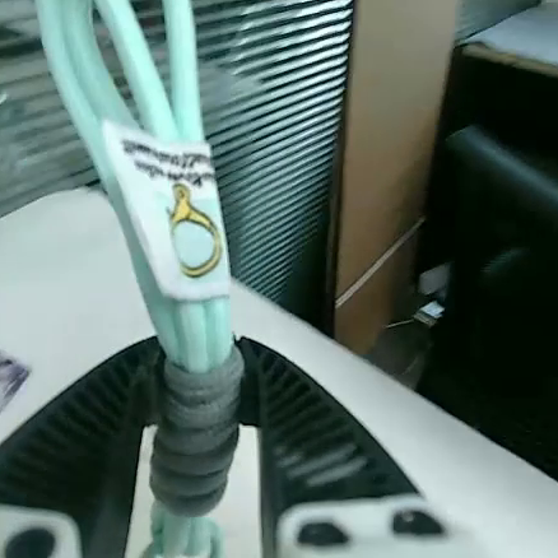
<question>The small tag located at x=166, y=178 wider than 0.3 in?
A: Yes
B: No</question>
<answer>A</answer>
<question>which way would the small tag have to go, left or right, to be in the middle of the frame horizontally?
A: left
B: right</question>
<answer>B</answer>
